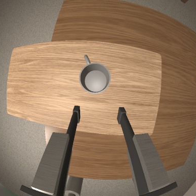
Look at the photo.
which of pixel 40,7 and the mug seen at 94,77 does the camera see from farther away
Pixel 40,7.
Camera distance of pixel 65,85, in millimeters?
302 mm.
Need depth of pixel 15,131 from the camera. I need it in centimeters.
119.8 cm.
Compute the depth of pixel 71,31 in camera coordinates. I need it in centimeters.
28.7 cm.
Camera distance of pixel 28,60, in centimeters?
29.3 cm.
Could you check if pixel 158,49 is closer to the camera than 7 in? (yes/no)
No.
